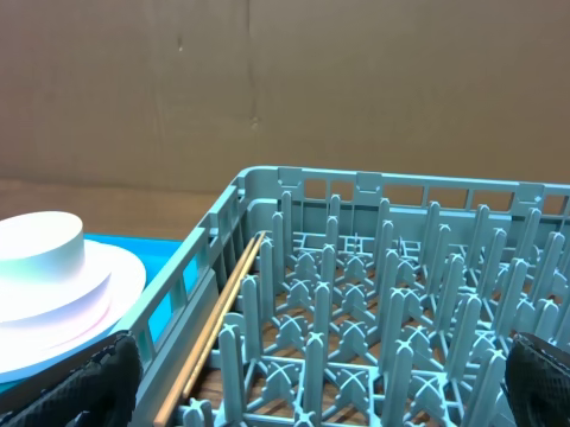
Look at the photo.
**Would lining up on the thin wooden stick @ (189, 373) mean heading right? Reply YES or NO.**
NO

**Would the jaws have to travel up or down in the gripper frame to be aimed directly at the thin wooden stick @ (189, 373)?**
down

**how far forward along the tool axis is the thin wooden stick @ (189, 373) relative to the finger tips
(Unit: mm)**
131 mm

